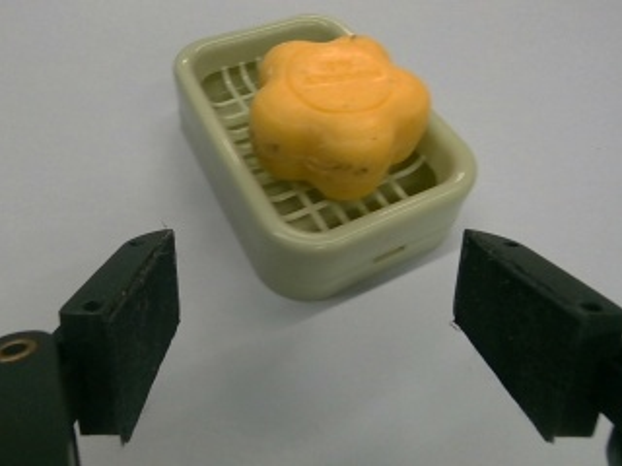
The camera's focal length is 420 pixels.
Can I get the width of the orange flower-shaped soap bar at pixel (339, 115) (cm)?
=> 5.8 cm
What's the range from the camera to the orange flower-shaped soap bar at pixel (339, 115) (cm)?
=> 13.3 cm
What's the length of the vector from the orange flower-shaped soap bar at pixel (339, 115) to the green soap dish at pixel (319, 241) (cm)?
=> 4.0 cm
